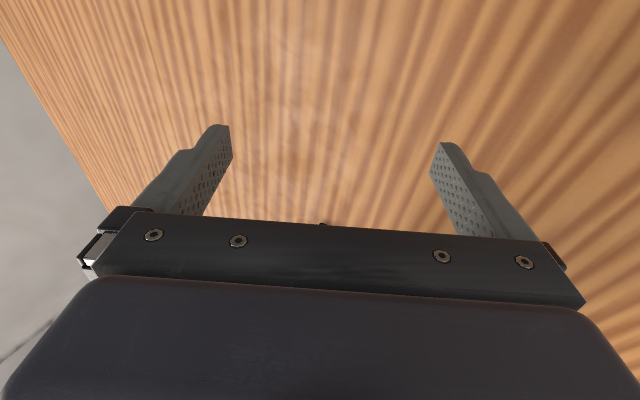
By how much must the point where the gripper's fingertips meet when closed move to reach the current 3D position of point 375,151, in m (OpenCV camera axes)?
(0.045, -0.018, 0.116)

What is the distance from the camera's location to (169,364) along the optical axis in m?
0.049

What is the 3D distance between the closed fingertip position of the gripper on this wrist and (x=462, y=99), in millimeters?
119

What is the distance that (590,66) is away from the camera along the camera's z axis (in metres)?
0.170

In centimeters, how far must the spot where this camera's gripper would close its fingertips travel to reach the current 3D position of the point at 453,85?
11.6

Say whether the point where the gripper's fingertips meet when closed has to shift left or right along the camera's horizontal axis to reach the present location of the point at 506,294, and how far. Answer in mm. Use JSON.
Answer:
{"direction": "right", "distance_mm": 34}

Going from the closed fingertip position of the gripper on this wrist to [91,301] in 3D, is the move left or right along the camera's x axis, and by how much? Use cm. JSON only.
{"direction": "left", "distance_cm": 5.1}

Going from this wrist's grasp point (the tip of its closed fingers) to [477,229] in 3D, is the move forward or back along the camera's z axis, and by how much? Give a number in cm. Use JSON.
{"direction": "back", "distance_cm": 4.9}

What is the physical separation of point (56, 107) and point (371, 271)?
0.802 meters

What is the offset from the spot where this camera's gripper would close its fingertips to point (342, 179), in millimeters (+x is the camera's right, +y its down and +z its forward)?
(17, 5, 158)

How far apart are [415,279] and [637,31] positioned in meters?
0.198

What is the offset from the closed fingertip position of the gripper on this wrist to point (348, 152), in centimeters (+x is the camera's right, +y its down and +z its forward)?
(2.2, -2.0, 13.3)

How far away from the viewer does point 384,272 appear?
0.068m

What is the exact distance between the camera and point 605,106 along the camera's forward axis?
0.579 ft

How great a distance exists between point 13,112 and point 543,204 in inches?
87.83

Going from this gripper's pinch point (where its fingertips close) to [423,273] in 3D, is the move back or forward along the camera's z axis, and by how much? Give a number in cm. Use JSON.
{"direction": "back", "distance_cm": 9.3}

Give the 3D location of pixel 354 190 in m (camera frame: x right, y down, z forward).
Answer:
(0.038, -0.010, 0.320)

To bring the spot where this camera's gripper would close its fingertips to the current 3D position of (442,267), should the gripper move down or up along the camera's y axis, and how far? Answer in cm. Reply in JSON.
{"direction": "down", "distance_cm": 4.4}

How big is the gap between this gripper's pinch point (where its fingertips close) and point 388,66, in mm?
109

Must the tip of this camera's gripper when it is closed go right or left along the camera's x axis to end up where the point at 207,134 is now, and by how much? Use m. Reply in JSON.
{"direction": "left", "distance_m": 0.062}
